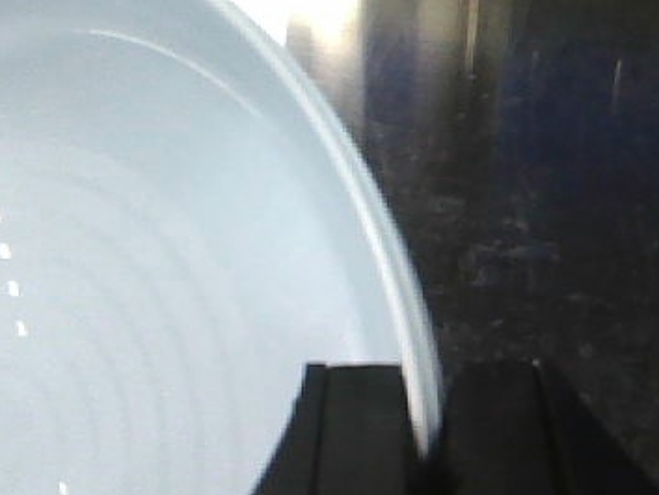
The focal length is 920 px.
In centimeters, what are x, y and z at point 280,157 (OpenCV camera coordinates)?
(-0.8, -1.5, 14.9)

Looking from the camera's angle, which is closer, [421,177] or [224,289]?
[224,289]

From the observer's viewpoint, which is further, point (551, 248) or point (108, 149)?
point (551, 248)

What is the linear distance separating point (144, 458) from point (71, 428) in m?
0.015

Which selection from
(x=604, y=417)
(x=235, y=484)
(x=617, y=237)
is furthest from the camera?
(x=617, y=237)

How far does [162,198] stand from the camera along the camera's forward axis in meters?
0.162

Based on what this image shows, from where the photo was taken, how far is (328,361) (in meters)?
0.147

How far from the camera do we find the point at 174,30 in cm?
15.3

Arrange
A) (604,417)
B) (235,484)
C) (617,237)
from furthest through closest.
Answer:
(617,237) → (604,417) → (235,484)

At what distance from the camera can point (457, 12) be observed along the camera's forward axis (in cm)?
50.6

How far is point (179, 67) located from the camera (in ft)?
0.518

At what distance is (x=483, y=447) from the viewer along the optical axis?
0.309 ft

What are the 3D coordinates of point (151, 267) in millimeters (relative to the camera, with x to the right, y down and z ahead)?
(-30, 3, 164)

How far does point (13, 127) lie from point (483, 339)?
10.33 inches

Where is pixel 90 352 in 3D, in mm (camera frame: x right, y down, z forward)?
(-41, 18, 168)

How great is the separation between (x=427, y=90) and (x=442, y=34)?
0.041 meters

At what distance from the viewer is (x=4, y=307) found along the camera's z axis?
0.175 metres

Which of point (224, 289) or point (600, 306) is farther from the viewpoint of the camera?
point (600, 306)

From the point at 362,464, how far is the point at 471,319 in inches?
12.57

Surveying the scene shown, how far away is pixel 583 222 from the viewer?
1.395 feet

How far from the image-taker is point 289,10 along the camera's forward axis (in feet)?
1.637

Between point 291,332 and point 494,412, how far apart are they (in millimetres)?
58

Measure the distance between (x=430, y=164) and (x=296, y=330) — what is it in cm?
31.3
